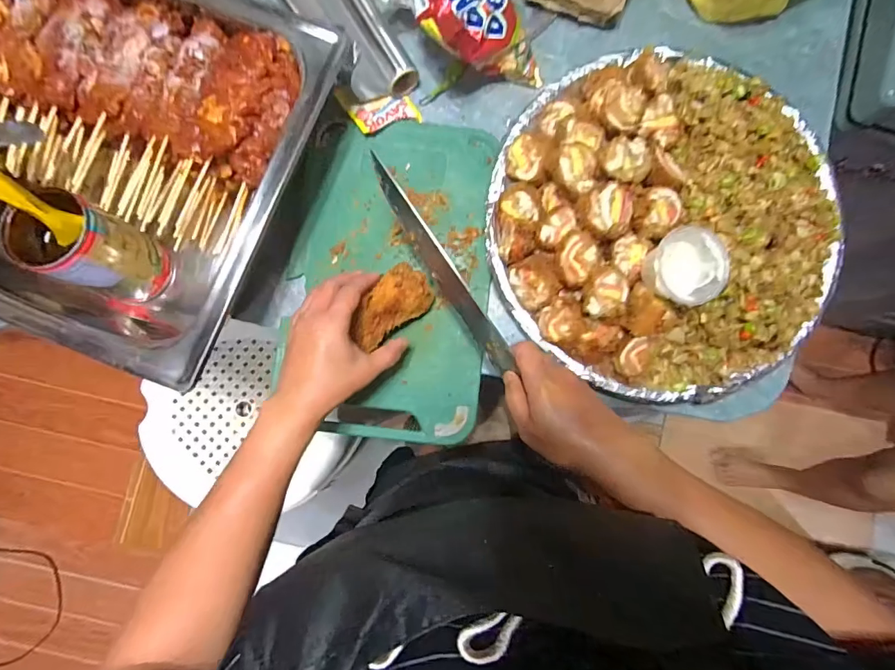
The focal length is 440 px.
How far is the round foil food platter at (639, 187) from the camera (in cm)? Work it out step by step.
Edge pixels: (664, 47), (664, 405)
Actual size ~ 35.2 cm
Size in pixels = 405 - 47 = 358 px
Distance from the camera = focal length * actual size / size in pixels = 440 * 35.2 / 358 = 43.3 cm
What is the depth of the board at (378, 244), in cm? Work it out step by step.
Edge pixels: (400, 122), (376, 437)
Actual size ~ 34.0 cm
Size in pixels = sqrt((400 - 376)**2 + (437 - 122)**2) = 316 px
Distance from the camera = focal length * actual size / size in pixels = 440 * 34.0 / 316 = 47.3 cm
